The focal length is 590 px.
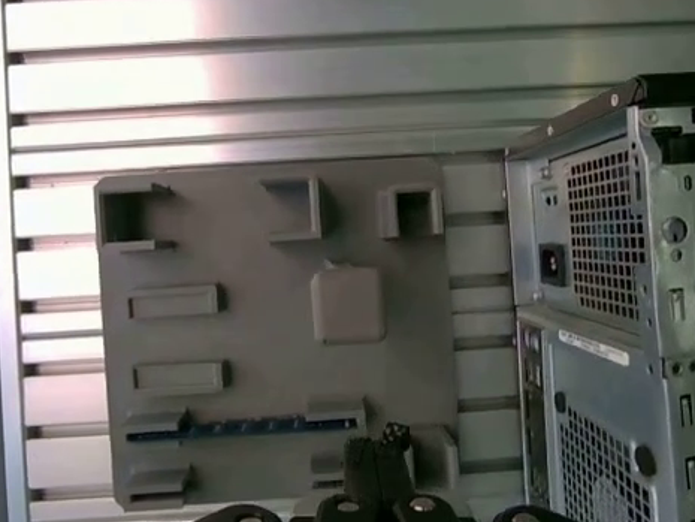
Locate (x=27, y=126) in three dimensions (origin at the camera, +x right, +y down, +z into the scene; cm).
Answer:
(-20.5, -8.6, 37.0)

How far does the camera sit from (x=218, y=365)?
0.36 metres

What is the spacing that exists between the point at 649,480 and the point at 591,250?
112mm

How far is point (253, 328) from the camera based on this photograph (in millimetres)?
370

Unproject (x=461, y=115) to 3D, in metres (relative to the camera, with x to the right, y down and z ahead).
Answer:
(0.073, -0.093, 0.379)

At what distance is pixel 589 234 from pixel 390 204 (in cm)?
10.5

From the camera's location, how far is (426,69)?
0.38m

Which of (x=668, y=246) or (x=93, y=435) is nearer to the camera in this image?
(x=668, y=246)

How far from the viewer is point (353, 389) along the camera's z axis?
375 mm

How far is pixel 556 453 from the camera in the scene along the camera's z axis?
324 millimetres

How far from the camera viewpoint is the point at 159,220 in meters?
0.37

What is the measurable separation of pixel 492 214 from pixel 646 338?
0.570 feet

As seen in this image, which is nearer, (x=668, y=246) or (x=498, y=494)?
(x=668, y=246)

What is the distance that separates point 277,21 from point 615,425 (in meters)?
0.30

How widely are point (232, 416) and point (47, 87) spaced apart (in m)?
0.24

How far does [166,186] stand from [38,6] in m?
0.14

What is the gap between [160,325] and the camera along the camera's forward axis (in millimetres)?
368

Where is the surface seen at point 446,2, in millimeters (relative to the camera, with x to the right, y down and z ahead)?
(64, -167, 376)

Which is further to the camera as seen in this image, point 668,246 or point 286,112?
point 286,112

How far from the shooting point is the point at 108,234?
332 mm

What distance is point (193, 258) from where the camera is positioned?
368mm
